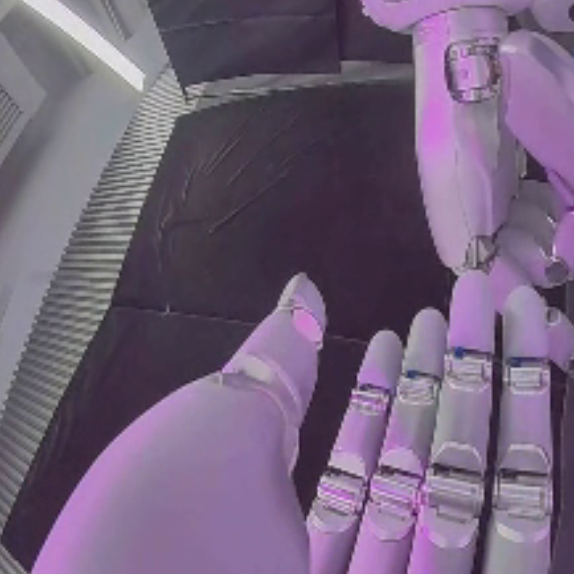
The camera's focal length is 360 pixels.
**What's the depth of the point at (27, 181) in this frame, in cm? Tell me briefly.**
From the viewpoint of this photo, the point at (27, 181) is 176 centimetres away.

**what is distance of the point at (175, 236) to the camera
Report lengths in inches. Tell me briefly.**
The point at (175, 236) has a depth from the camera of 44 inches.

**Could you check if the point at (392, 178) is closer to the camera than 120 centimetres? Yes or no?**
yes

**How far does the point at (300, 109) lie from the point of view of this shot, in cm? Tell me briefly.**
From the viewpoint of this photo, the point at (300, 109) is 121 centimetres away.

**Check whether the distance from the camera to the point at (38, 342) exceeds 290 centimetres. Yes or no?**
no

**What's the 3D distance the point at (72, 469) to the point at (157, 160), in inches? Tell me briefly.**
The point at (72, 469) and the point at (157, 160) are 41 inches apart.

